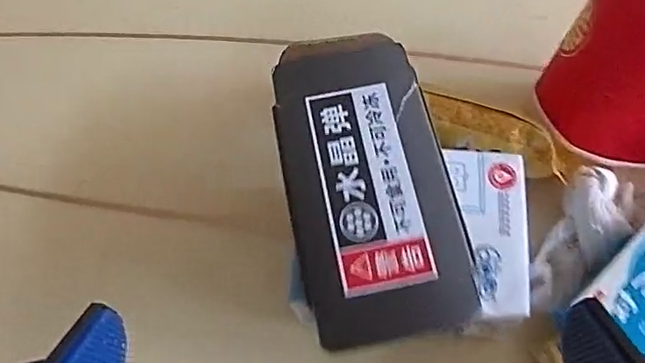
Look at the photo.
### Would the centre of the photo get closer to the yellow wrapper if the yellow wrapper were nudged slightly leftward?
yes

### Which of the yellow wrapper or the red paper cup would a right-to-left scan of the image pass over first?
the red paper cup

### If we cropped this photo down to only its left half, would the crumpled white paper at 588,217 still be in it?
no

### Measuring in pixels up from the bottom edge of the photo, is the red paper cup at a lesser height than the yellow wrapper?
no

